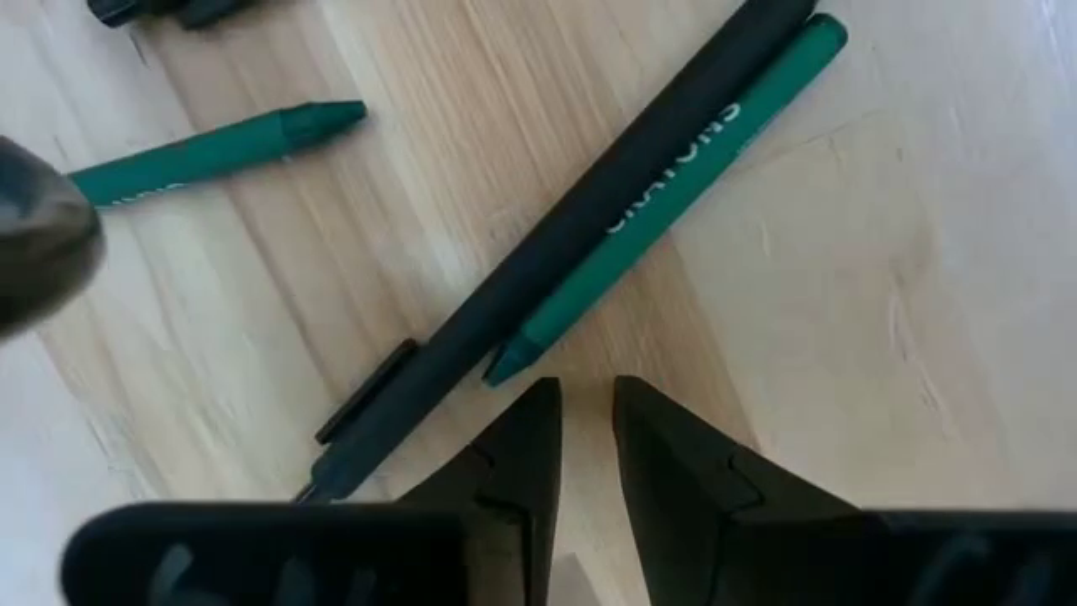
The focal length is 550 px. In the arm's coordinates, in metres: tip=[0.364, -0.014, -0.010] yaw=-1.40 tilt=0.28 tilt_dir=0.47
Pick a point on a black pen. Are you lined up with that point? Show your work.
Black pen: pixel (572, 238)
Going straight down, the gripper lands at: (593, 402)
Error right in the image: about -0.005 m
Error up in the image: about 0.032 m
Image right, in the arm's axes = (cos(yaw), sin(yaw)) = (cos(-1.40), sin(-1.40)) = (0.170, -0.985)
Image up, in the arm's axes = (-sin(yaw), cos(yaw)) = (0.985, 0.170)
Move = error right * image right + error up * image up = -0.005 * (0.170, -0.985) + 0.032 * (0.985, 0.170) = (0.031, 0.010) m
New position = tip + move = (0.364, -0.014) + (0.031, 0.010) = (0.395, -0.004) m
Distance to move = sqrt(0.031^2 + 0.010^2) = 0.033 m
Lined up (within 0.02 m)? 0.033 >= 0.02, so no
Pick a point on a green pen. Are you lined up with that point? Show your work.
Green pen: pixel (673, 202)
Going straight down, the gripper lands at: (593, 402)
Error right in the image: about 0.014 m
Error up in the image: about 0.039 m
Image right, in the arm's axes = (cos(yaw), sin(yaw)) = (cos(-1.40), sin(-1.40)) = (0.170, -0.985)
Image up, in the arm's axes = (-sin(yaw), cos(yaw)) = (0.985, 0.170)
Move = error right * image right + error up * image up = 0.014 * (0.170, -0.985) + 0.039 * (0.985, 0.170) = (0.041, -0.007) m
New position = tip + move = (0.364, -0.014) + (0.041, -0.007) = (0.405, -0.021) m
Distance to move = sqrt(0.041^2 + (-0.007)^2) = 0.042 m
Lined up (within 0.02 m)? 0.042 >= 0.02, so no
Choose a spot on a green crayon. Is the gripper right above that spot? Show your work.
Green crayon: pixel (221, 148)
Going straight down, the gripper lands at: (593, 402)
Error right in the image: about -0.071 m
Error up in the image: about 0.050 m
Image right, in the arm's axes = (cos(yaw), sin(yaw)) = (cos(-1.40), sin(-1.40)) = (0.170, -0.985)
Image up, in the arm's axes = (-sin(yaw), cos(yaw)) = (0.985, 0.170)
Move = error right * image right + error up * image up = -0.071 * (0.170, -0.985) + 0.050 * (0.985, 0.170) = (0.037, 0.078) m
New position = tip + move = (0.364, -0.014) + (0.037, 0.078) = (0.401, 0.064) m
Distance to move = sqrt(0.037^2 + 0.078^2) = 0.086 m
Lined up (within 0.02 m)? 0.086 >= 0.02, so no
